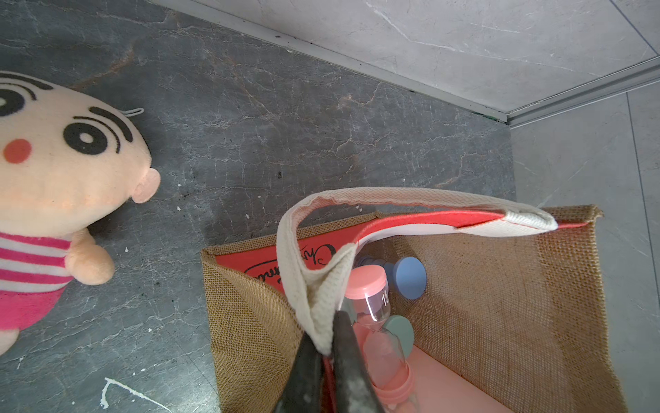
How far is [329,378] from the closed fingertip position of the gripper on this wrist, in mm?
23

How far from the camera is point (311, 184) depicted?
1.065ft

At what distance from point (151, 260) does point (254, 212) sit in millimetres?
111

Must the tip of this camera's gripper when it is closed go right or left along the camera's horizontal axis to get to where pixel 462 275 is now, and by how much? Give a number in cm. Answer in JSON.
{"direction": "right", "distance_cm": 12.9}

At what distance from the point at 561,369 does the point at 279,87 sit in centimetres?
38.1

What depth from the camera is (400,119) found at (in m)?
0.414

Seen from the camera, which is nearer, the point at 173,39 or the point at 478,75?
the point at 173,39

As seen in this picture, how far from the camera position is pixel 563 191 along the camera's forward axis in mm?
536

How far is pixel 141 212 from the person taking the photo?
23.7 centimetres

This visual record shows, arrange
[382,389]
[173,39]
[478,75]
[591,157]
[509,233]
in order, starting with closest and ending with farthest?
[509,233] < [382,389] < [173,39] < [478,75] < [591,157]

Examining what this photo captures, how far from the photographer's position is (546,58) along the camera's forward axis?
409 mm

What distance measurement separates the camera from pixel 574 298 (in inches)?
6.06

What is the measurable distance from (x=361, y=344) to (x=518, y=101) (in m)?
0.639

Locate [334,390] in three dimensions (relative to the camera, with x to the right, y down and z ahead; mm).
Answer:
(2, 51, 65)

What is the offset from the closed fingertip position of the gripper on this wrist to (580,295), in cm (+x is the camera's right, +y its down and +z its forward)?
(16.4, 1.0, 5.6)

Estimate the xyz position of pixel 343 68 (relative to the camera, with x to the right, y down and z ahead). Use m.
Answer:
(0.023, -0.193, 0.368)

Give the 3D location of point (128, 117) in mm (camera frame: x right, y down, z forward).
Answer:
(-205, -77, 235)

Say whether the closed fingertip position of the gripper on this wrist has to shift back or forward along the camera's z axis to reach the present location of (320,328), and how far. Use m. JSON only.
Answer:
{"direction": "back", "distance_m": 0.019}

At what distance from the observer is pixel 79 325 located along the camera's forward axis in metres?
0.211

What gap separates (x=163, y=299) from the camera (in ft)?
0.786

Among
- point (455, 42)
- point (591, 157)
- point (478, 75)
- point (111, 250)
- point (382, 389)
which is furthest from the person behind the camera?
point (591, 157)

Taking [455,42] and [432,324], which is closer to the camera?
[432,324]

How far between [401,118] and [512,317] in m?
0.319

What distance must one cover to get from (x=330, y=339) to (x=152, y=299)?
0.811 ft

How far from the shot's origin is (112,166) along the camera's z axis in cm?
17.5

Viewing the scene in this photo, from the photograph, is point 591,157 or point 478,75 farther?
point 591,157

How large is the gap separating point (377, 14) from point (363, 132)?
146 mm
